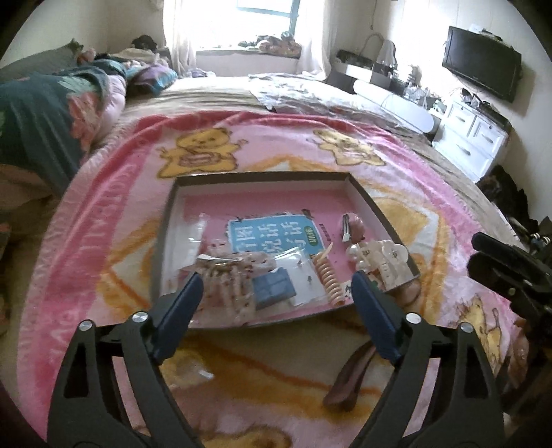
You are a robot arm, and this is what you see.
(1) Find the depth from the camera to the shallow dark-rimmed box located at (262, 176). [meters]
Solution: 0.335 meters
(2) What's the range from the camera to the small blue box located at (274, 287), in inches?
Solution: 7.8 inches
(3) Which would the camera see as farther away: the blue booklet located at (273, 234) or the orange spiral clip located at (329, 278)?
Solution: the blue booklet
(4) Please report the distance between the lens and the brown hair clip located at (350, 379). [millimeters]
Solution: 143 millimeters
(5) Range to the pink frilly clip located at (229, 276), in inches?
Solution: 7.4 inches
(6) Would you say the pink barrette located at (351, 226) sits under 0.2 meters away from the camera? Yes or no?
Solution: no
